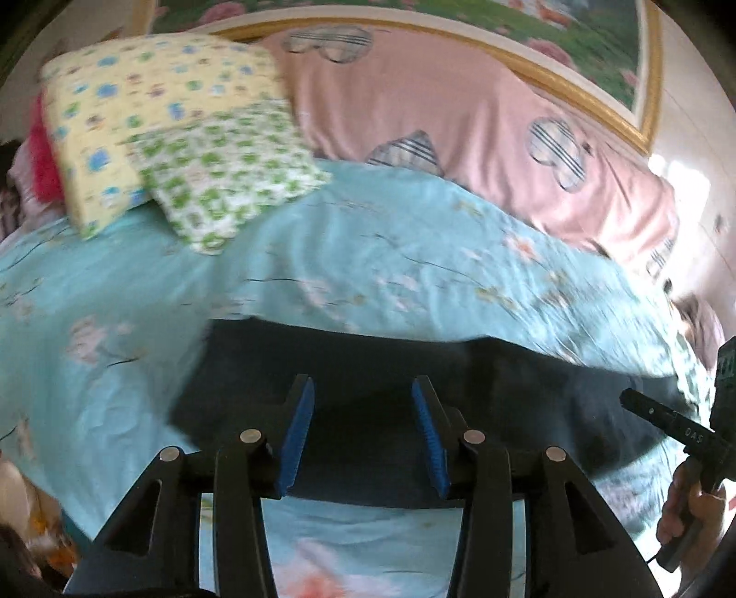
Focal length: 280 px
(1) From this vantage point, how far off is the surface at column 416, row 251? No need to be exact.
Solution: 42 cm
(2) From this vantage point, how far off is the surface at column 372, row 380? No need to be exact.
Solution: 21 cm
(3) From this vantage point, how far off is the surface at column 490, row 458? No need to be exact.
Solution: 6 cm
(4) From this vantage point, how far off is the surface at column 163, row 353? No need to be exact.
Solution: 21 cm
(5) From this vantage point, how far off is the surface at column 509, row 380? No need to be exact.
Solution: 24 cm
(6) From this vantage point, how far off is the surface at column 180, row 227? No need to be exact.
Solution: 32 cm
